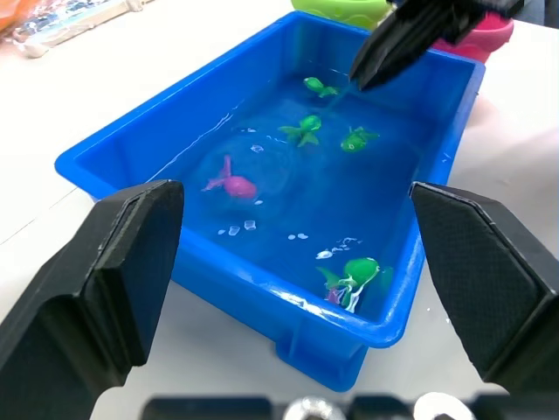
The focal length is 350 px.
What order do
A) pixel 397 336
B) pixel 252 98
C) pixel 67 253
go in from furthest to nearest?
1. pixel 252 98
2. pixel 397 336
3. pixel 67 253

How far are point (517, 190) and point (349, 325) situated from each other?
0.265m

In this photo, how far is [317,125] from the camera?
1.046 feet

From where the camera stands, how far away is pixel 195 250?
16.0cm

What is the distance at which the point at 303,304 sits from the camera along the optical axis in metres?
0.146

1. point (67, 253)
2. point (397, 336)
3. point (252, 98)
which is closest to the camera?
point (67, 253)

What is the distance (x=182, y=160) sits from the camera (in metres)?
0.273

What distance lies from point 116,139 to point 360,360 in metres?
0.193

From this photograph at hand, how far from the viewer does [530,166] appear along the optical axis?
336 millimetres

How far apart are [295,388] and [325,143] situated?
20.0 centimetres

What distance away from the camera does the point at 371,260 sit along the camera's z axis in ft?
0.711

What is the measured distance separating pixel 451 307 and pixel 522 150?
0.360 metres

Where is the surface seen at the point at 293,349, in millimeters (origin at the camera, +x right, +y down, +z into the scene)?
(9, 76, 187)

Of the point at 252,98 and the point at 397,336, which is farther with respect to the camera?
the point at 252,98

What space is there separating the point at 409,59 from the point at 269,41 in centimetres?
14.1

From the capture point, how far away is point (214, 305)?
21.4 centimetres

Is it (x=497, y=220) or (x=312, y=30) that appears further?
(x=312, y=30)

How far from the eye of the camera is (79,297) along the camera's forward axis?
0.176 ft

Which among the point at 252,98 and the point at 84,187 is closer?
the point at 84,187

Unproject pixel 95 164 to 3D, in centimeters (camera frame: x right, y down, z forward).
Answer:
(-11.0, -2.7, 20.8)

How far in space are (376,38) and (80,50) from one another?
423mm

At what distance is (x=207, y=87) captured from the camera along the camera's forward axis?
26.9 cm

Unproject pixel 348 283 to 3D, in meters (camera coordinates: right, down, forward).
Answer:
(0.043, 0.045, 0.209)
